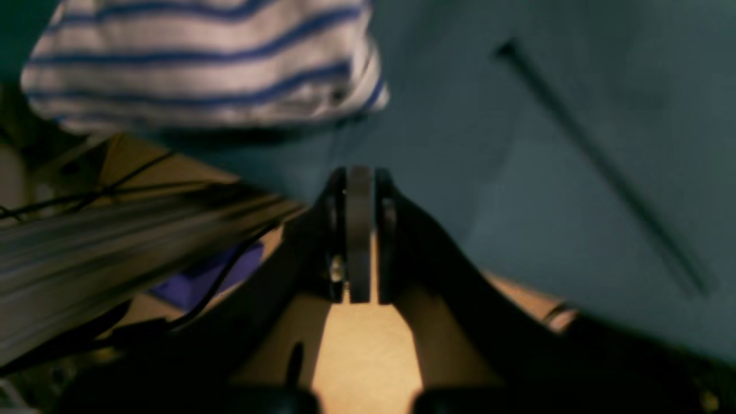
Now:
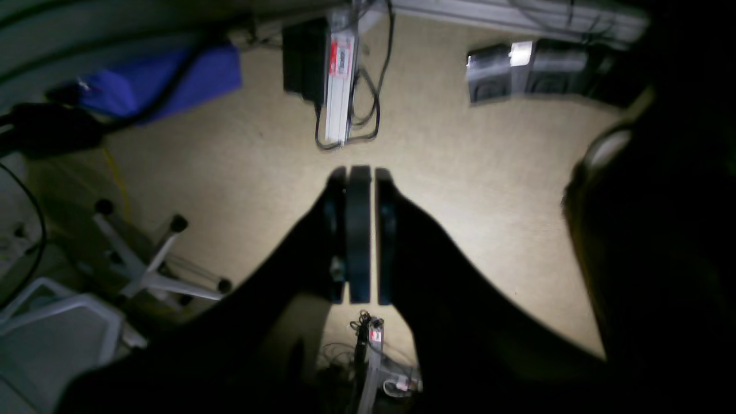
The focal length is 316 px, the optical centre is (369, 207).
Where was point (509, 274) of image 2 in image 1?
out of view
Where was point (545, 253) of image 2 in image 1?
out of view
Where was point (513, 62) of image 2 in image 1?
hidden
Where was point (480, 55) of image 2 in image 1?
hidden
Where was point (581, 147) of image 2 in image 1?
hidden
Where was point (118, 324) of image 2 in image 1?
out of view
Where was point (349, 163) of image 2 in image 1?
hidden
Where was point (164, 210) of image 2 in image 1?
hidden
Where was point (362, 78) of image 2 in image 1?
hidden
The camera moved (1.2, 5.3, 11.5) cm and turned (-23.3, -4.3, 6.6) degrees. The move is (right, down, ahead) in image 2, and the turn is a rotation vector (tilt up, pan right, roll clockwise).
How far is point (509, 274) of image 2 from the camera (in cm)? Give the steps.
Match in image 1: out of view, so can't triangulate
Depth ~ 106.9 cm
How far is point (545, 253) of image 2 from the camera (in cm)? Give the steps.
Match in image 1: out of view, so can't triangulate
Depth ~ 98.2 cm
